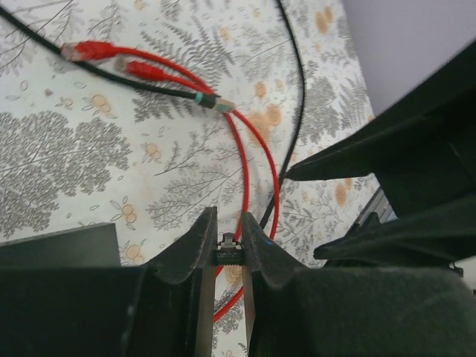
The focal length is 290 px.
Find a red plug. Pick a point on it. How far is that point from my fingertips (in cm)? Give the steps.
Where the fingertips would meet: at (229, 216), depth ≈ 14.9 cm
Red plug: at (88, 50), depth ≈ 22.3 cm
Ahead = object depth - fingertip depth = 22.3 - 14.9 = 7.4 cm
Right of the fingertips ≈ -11.0 cm
Down from the fingertips ≈ -11.9 cm
Total distance = √(ahead² + right² + down²) = √(7.4² + (-11.0)² + (-11.9)²) = 17.8 cm
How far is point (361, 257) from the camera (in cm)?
15.8
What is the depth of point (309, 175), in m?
0.168
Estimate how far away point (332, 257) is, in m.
0.146
